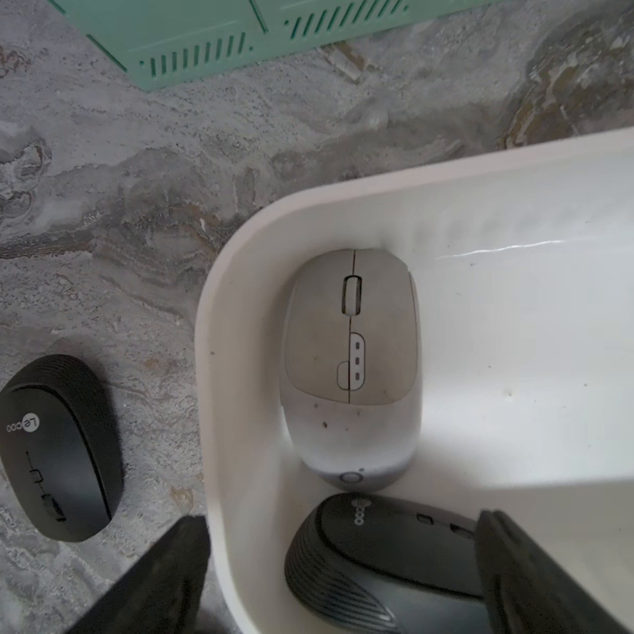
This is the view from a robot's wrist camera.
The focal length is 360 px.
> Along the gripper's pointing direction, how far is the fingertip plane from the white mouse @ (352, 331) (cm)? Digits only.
7
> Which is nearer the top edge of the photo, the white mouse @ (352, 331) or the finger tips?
the white mouse @ (352, 331)
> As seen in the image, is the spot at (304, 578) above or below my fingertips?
below
